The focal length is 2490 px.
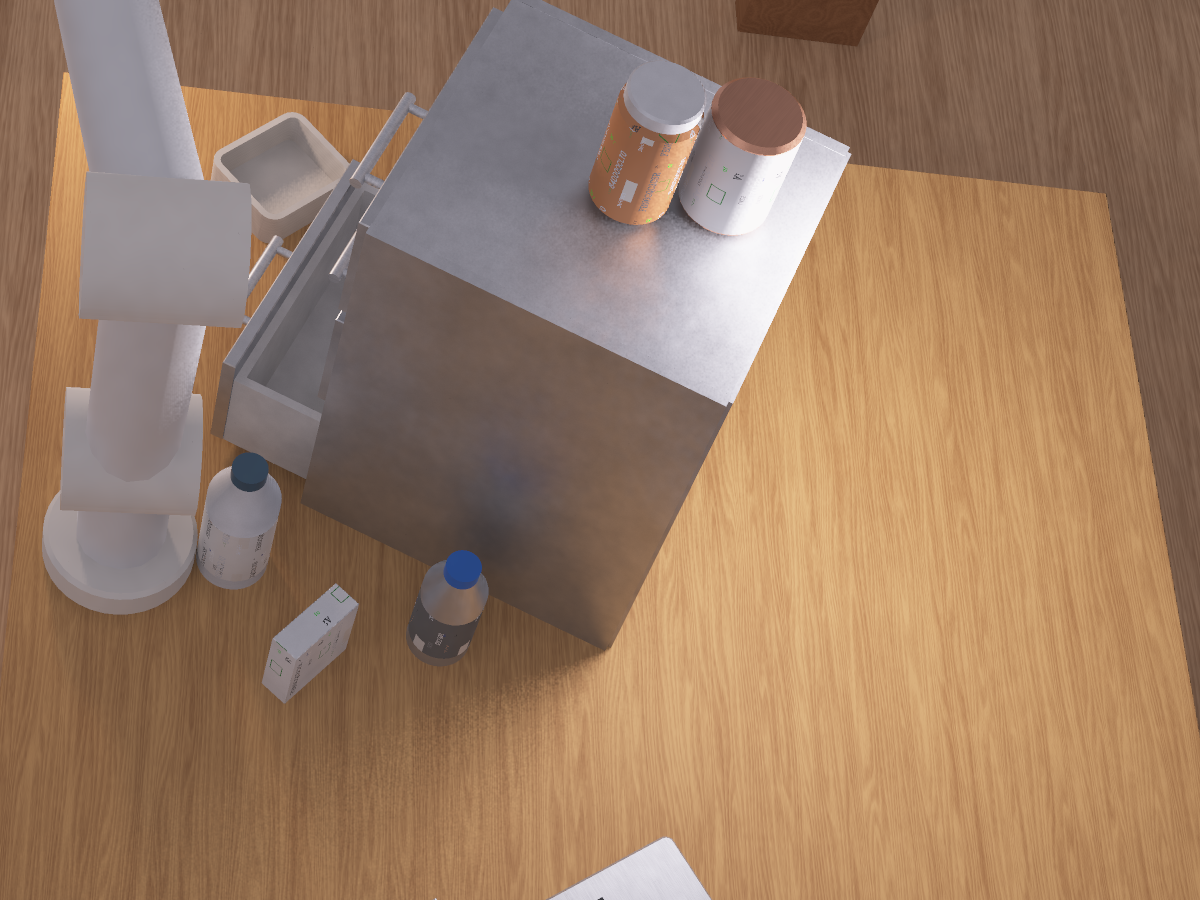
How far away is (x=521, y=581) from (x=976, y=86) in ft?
5.825

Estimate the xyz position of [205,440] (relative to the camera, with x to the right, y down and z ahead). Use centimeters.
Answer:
(-35.0, -0.8, 221.2)

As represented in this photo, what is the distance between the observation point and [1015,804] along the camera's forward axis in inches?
86.70

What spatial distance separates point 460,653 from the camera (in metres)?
2.139

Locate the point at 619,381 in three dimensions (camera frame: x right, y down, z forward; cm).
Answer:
(1.5, -5.2, 188.1)

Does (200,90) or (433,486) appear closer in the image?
(433,486)

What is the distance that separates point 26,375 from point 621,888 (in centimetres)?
132.3

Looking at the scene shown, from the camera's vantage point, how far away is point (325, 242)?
2.219m

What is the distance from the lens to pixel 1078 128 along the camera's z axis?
3686mm

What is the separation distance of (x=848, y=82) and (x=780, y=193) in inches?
67.17

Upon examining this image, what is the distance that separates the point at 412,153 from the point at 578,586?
41.8 centimetres

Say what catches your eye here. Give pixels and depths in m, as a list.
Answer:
- can (741,155): 1.853 m

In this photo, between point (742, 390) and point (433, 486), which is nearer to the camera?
point (433, 486)

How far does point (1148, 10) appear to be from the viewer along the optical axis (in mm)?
3850

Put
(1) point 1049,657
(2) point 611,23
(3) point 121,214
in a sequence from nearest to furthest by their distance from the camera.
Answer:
(3) point 121,214 < (1) point 1049,657 < (2) point 611,23

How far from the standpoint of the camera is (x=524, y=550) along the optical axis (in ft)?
6.941

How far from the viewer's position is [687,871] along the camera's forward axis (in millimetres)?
2085

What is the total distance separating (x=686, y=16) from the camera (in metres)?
3.629
